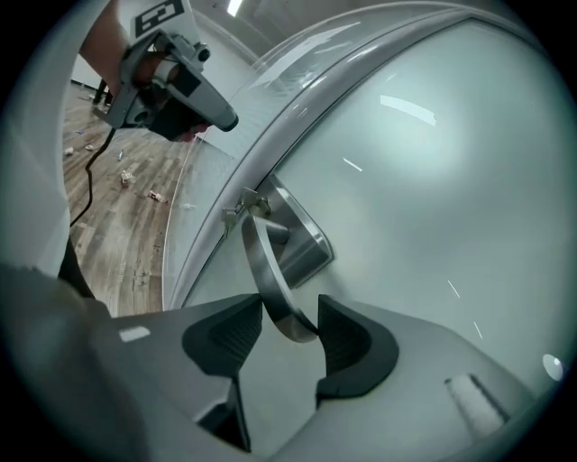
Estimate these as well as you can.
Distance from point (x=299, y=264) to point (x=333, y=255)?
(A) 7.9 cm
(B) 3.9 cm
B
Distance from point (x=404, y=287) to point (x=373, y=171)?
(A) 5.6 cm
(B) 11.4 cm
B
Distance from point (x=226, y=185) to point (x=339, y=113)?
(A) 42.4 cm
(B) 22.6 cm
B
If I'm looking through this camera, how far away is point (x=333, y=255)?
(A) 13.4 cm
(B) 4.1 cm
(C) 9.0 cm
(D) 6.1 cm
A
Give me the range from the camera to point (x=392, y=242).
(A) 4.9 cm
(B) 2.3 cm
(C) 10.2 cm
C
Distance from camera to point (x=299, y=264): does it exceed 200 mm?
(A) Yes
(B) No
B
